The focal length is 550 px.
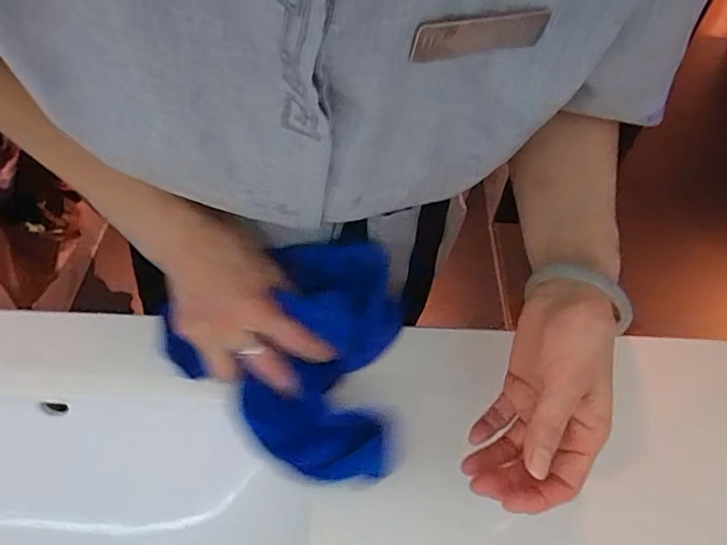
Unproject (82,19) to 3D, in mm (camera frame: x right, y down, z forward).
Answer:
(-117, -106, 233)

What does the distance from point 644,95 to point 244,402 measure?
1.205ft

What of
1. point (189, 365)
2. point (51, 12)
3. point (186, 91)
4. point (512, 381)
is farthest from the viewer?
point (189, 365)

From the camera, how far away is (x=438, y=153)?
0.311 meters

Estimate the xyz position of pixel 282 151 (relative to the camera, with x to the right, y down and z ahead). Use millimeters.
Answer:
(-42, -63, 287)

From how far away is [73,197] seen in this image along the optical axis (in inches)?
41.88

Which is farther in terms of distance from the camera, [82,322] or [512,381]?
[82,322]

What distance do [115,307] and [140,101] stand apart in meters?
1.310

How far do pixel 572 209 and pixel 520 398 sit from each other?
13.5cm

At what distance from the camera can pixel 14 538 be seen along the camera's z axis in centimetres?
50.5

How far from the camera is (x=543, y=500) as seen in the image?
0.317m

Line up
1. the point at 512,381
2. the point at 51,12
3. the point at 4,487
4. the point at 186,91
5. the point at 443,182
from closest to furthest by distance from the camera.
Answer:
1. the point at 51,12
2. the point at 186,91
3. the point at 443,182
4. the point at 512,381
5. the point at 4,487

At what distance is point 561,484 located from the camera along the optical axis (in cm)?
32.3

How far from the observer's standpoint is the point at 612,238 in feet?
1.190

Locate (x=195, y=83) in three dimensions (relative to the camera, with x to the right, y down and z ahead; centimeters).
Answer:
(-7.8, -8.8, 25.9)

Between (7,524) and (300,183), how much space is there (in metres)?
0.448

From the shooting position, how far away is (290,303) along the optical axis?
0.454 meters

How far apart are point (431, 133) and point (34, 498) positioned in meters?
0.501

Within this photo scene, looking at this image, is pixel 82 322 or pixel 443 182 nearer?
pixel 443 182

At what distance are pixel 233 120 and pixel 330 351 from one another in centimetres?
23.2

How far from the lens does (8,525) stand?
1.667 ft

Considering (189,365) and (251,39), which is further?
(189,365)

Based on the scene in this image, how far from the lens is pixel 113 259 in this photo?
4.880ft
